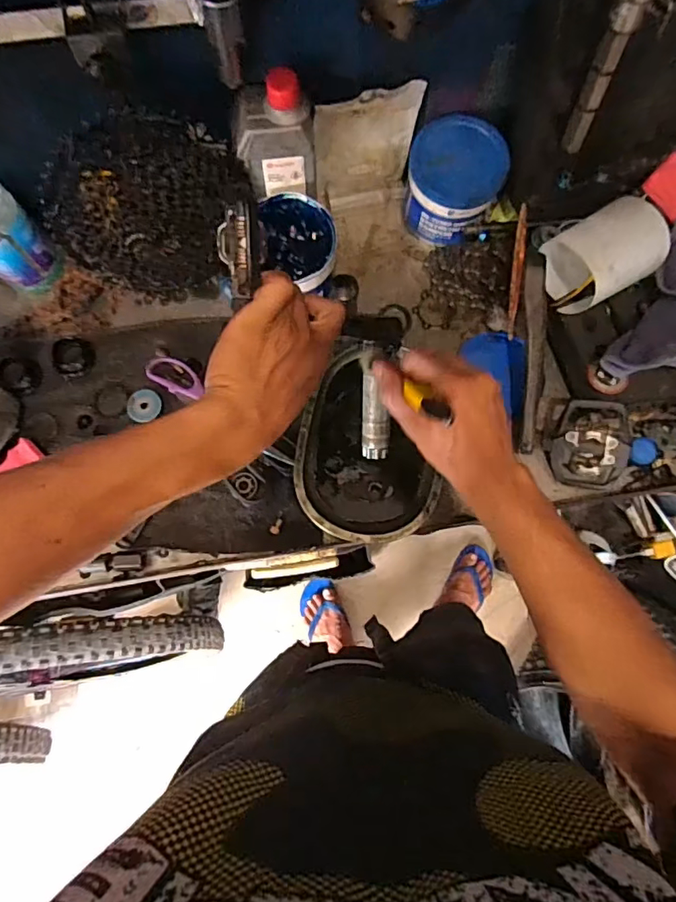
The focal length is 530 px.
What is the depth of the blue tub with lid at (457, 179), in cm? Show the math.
Endpoints: (453, 114), (453, 243)
Actual size ≈ 14.6 cm
Apparent size = 243 - 114 = 129 px
Depth = focal length · actual size / apparent size = 530 · 14.6 / 129 = 60.0 cm
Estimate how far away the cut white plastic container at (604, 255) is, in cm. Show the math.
Endpoints: (545, 291), (667, 224)
Actual size ≈ 14.4 cm
Apparent size = √((667 - 545)² + (291 - 224)²) = 139 px
Depth = focal length · actual size / apparent size = 530 · 14.4 / 139 = 54.9 cm
